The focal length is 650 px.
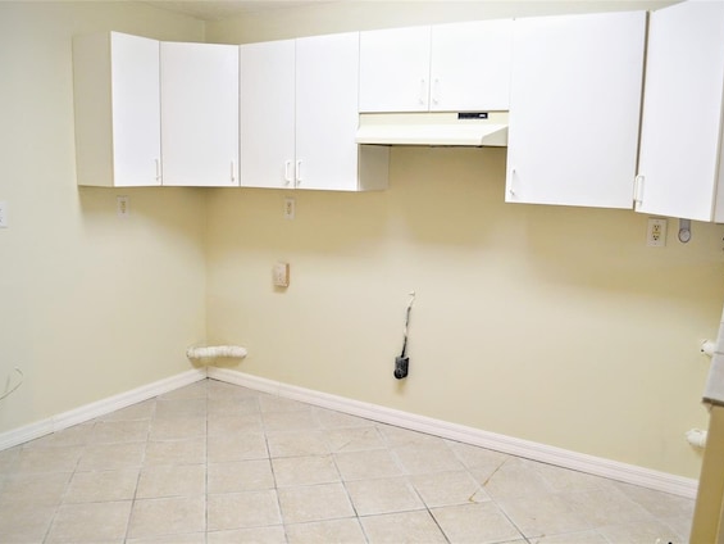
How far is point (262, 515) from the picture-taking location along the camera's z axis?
8.96ft

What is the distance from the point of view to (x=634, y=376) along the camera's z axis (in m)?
2.99

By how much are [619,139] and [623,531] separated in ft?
5.23

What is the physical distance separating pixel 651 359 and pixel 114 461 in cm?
259

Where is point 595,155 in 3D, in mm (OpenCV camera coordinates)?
(954, -474, 2655)

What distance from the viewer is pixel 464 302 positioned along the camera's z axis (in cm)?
338

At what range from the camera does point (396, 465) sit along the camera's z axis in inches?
126

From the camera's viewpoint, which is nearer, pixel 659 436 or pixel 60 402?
pixel 659 436

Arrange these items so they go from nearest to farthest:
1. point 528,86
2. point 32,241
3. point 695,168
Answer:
point 695,168 → point 528,86 → point 32,241

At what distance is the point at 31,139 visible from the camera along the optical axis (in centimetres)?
319

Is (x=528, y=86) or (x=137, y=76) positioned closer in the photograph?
(x=528, y=86)

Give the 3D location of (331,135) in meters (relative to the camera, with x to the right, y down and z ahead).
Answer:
(-0.16, -0.69, 3.29)

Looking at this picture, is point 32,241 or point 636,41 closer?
point 636,41

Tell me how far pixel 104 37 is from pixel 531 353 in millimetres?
2646

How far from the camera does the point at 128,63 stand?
10.9 feet

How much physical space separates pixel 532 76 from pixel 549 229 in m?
0.74

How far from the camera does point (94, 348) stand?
12.0ft

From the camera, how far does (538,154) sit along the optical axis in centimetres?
277

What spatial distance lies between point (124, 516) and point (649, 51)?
2.81m

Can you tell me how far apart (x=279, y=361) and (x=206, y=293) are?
713 millimetres

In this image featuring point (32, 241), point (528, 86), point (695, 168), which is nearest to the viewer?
point (695, 168)

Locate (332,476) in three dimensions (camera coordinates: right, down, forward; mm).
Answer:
(-140, 971, 3082)

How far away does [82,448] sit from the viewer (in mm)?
3299
